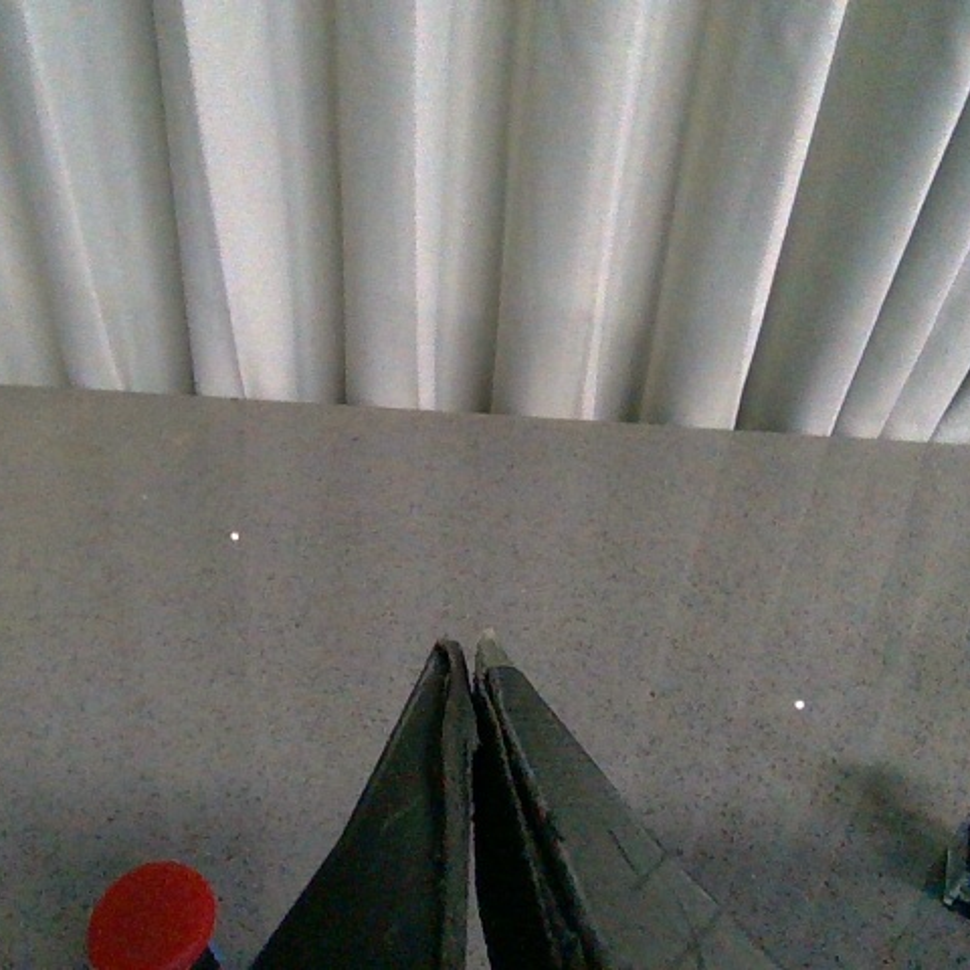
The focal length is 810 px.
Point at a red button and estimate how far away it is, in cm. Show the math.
Location: (152, 920)
Endpoints: (91, 915), (215, 915)
Size in the image = 215 - 91 = 124 px
Real size ≈ 3.6 cm
Depth = focal length · real size / size in the image = 810 · 3.6 / 124 = 23.5 cm
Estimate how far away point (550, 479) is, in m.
0.62
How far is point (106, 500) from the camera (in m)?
0.58
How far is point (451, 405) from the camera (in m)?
0.72
